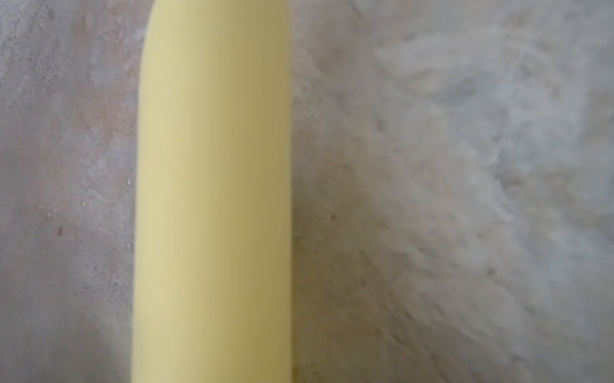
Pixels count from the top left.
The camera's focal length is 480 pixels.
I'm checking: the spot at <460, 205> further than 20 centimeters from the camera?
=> no
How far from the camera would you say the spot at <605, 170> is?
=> 7.3 centimeters
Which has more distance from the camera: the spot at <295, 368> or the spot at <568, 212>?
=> the spot at <295, 368>
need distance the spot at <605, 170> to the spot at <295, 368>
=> 6.0 centimeters
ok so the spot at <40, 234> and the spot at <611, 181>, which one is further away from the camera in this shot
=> the spot at <40, 234>
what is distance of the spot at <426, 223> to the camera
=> 8.6 centimeters
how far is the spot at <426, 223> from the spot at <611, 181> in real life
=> 2.4 centimeters
